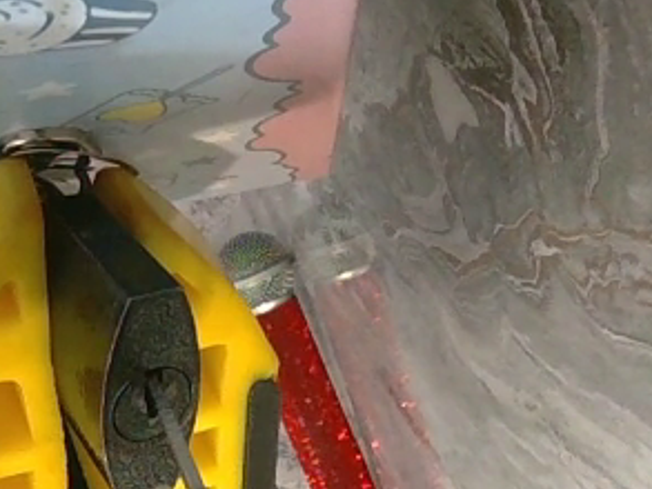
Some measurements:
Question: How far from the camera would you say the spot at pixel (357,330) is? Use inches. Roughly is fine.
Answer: 16 in

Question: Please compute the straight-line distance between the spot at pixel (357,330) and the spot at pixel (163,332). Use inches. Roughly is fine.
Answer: 12 in

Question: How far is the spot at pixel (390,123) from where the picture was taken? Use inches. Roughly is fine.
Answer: 9 in

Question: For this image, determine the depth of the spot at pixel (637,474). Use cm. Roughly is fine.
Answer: 16 cm

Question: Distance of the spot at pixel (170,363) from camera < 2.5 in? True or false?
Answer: false

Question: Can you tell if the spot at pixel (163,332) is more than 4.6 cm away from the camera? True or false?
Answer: true

